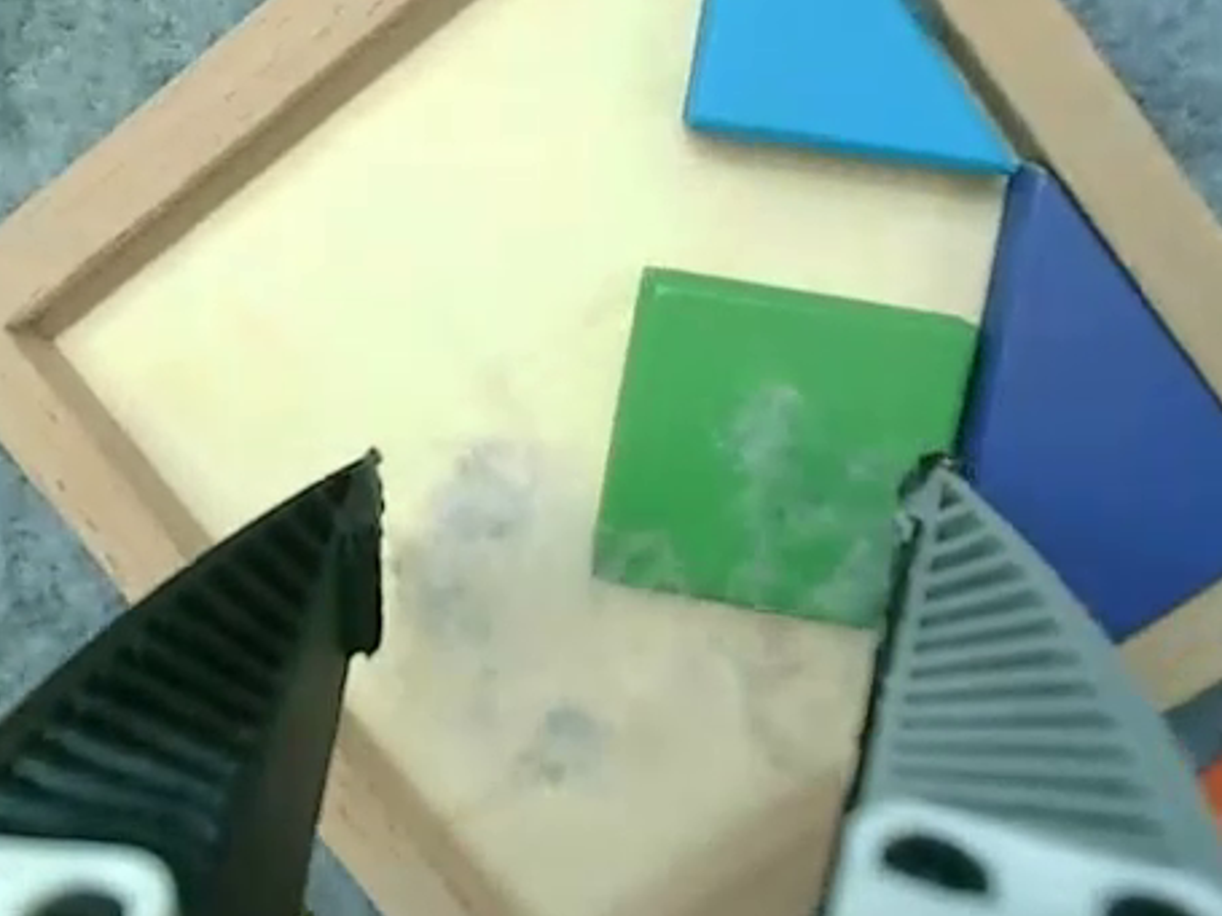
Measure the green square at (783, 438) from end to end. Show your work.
Physical size ≈ 3.5 cm
Edge pixels: (752, 608), (810, 294)
Size in the image = √((810 − 752)² + (608 − 294)²) = 319 px
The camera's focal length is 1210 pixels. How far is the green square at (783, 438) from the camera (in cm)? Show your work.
Distance from the camera = focal length × physical size / size in the image = 1210 × 3.5 / 319 = 13.3 cm
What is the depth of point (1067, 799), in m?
0.08
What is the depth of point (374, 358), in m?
0.14
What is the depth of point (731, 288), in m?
0.12
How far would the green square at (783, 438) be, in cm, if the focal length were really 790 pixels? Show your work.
Distance from the camera = focal length × physical size / size in the image = 790 × 3.5 / 319 = 8.7 cm
